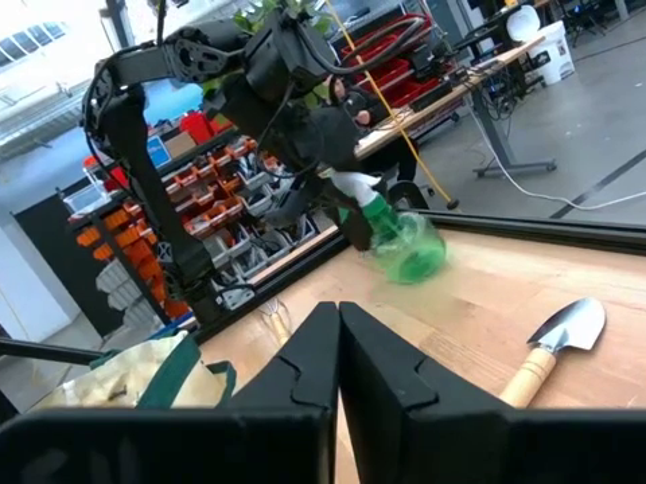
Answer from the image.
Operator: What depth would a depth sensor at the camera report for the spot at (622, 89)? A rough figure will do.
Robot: About 370 centimeters
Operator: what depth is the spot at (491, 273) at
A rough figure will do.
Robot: About 48 centimeters
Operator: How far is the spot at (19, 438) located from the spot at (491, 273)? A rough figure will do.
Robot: About 50 centimeters
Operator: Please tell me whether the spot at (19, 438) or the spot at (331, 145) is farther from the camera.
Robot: The spot at (331, 145)
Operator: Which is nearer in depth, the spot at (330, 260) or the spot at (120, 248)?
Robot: The spot at (330, 260)
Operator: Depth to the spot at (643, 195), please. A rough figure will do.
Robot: About 215 centimeters
